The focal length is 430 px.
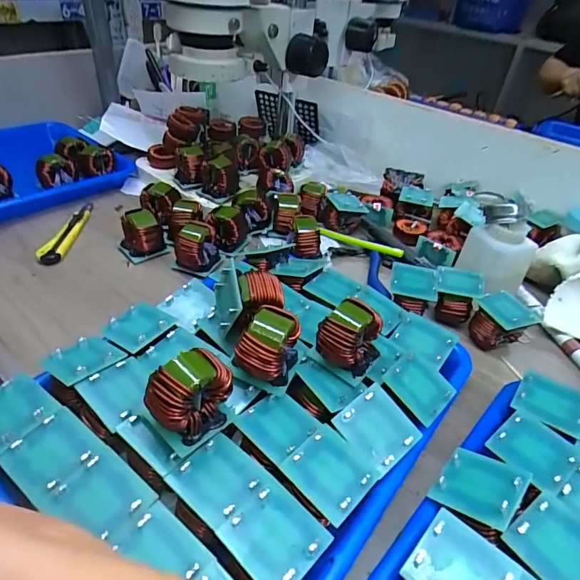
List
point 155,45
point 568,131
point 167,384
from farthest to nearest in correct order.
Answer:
point 568,131, point 155,45, point 167,384

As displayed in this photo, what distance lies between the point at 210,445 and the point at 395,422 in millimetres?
125

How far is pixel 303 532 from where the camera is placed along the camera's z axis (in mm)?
231

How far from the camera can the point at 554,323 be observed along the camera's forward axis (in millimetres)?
450

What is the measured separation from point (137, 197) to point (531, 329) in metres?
0.54

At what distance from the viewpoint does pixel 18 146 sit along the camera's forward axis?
2.317ft

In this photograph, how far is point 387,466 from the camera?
274 millimetres

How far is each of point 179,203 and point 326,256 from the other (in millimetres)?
191

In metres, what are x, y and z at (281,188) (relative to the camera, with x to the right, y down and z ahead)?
(-0.011, -0.140, 0.588)

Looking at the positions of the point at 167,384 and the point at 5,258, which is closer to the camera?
the point at 167,384

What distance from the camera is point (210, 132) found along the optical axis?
67.7 centimetres

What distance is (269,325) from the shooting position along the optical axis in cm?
29.3

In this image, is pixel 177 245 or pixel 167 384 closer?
pixel 167 384

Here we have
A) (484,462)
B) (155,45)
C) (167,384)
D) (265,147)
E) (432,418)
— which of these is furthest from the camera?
(155,45)

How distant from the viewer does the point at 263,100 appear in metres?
0.75

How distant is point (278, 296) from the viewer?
333mm

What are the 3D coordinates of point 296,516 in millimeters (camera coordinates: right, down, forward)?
(4, 127, 239)

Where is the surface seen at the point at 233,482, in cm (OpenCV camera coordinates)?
(-3.3, 11.3, 25.0)

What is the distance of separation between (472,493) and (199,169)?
0.48 meters

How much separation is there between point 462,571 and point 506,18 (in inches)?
78.83

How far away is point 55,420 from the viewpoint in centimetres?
27.0

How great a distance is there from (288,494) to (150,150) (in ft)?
1.81
